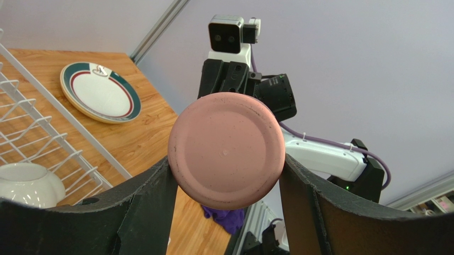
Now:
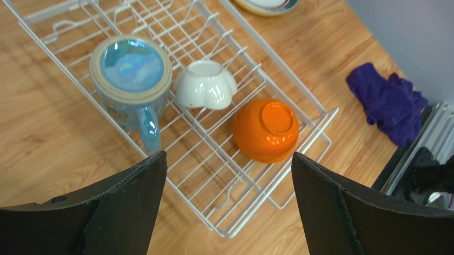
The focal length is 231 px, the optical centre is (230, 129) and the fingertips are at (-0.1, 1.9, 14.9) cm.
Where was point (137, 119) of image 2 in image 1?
out of view
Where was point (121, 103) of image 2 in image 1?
out of view
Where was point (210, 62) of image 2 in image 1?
[32, 164]
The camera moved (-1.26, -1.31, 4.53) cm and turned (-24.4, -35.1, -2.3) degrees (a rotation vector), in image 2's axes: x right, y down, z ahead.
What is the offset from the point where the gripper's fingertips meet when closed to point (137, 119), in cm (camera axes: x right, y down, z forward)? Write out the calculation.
Match in image 1: out of view, so can't triangulate
Depth by eye: about 27.6 cm
Right of the camera = (x - centre x) * depth / focal length = (137 - 230) * 27.6 / 231 = -11.1 cm
Down from the camera = (y - centre y) * depth / focal length = (119 - 129) * 27.6 / 231 = -1.2 cm
From the fingertips = (right, down, depth) - fingertips = (-11.1, -1.2, 27.6) - (-0.1, 1.9, 14.9) = (-11.0, -3.1, 12.7) cm
Between the fingers? no
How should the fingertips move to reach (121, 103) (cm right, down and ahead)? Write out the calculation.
Match in image 1: out of view, so can't triangulate
Depth by eye: about 23.6 cm
Right of the camera = (x - centre x) * depth / focal length = (121 - 230) * 23.6 / 231 = -11.1 cm
Down from the camera = (y - centre y) * depth / focal length = (103 - 129) * 23.6 / 231 = -2.7 cm
From the fingertips = (right, down, depth) - fingertips = (-11.1, -2.7, 23.6) - (-0.1, 1.9, 14.9) = (-11.0, -4.6, 8.7) cm
Between the fingers? no
